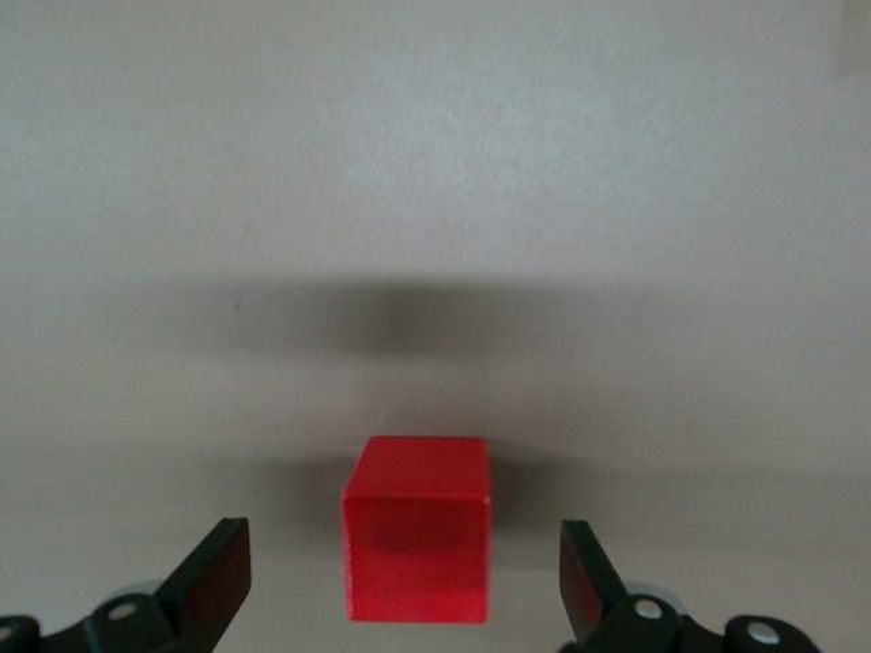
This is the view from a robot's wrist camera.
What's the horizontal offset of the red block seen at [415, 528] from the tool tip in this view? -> Right 0.1 inches.
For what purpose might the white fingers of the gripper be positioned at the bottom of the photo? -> The gripper's fingers are black rather than white, and they may be positioned to grasp an object.
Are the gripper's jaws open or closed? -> The gripper's jaws are open.
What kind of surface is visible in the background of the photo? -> A plain, light grey surface
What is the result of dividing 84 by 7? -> Dividing 84 by 7 gives 12.
